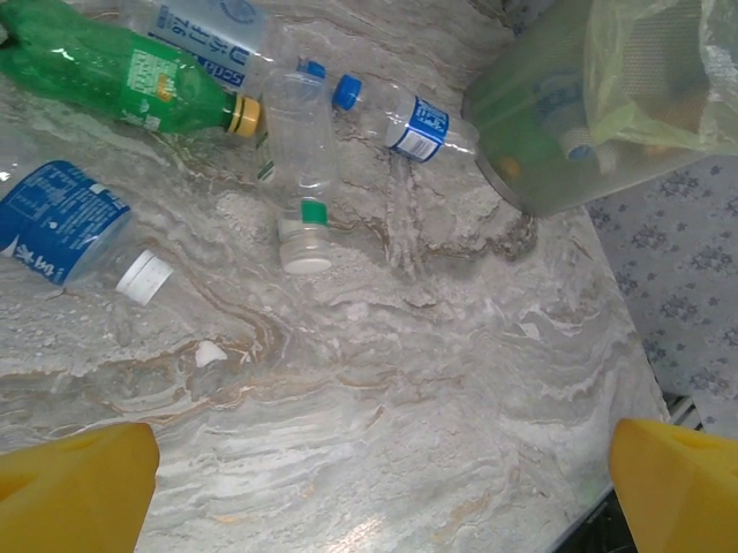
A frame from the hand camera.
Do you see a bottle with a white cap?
Yes, there is one.
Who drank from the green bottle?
I can't tell from the photo.
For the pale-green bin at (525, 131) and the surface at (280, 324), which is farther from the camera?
The pale-green bin at (525, 131)
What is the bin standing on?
The bin is standing on a marble-patterned surface.
